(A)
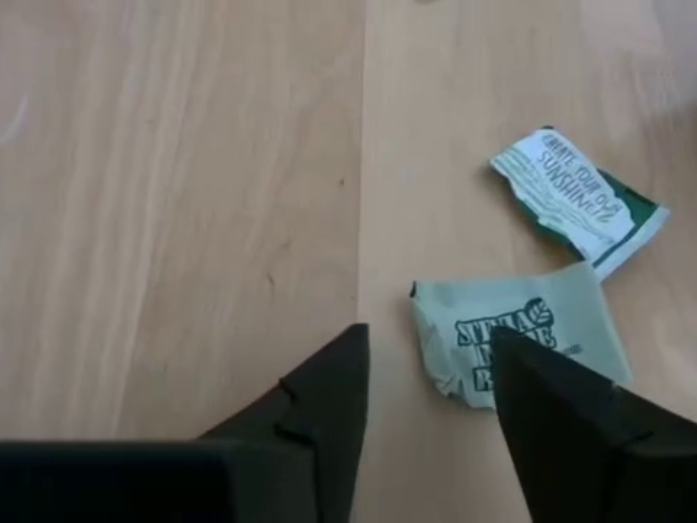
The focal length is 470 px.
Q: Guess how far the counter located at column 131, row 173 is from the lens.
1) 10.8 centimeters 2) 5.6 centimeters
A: 1
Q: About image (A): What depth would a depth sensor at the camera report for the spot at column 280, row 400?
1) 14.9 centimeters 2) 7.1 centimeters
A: 2
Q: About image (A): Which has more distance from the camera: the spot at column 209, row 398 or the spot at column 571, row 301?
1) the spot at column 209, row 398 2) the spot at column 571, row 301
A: 2
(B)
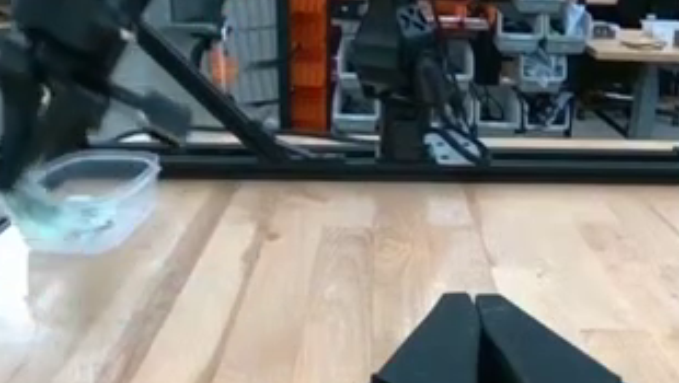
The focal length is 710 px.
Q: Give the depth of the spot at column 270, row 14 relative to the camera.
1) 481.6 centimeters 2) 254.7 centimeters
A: 2
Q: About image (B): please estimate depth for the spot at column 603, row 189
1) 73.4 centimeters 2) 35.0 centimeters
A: 1
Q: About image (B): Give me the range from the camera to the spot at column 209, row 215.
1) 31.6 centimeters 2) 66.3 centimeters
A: 2
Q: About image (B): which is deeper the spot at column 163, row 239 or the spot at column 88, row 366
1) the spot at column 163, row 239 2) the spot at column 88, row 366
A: 1
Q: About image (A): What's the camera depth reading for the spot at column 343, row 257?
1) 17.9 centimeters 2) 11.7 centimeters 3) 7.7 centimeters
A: 2
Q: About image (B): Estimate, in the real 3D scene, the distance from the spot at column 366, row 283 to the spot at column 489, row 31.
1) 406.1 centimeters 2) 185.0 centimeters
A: 2
